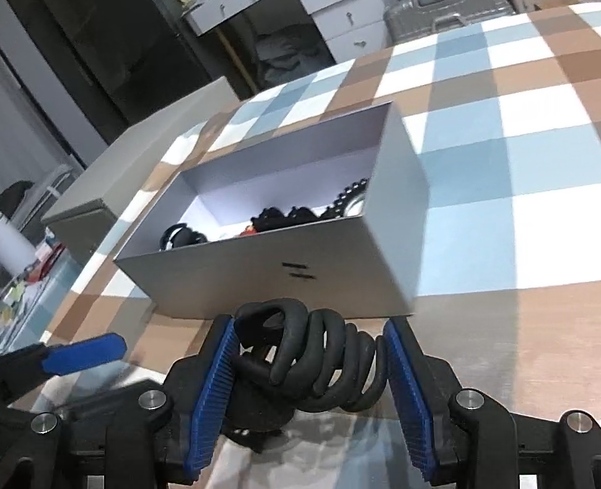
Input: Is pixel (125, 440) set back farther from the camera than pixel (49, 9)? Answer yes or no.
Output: no
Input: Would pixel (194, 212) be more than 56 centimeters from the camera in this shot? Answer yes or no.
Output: no
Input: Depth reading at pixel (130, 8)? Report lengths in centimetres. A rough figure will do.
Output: 169 centimeters
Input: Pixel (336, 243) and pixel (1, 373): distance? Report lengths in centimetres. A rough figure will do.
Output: 21 centimeters
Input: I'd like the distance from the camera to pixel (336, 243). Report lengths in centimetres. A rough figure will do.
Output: 15 centimeters
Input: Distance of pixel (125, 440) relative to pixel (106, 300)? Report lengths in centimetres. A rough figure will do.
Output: 34 centimeters
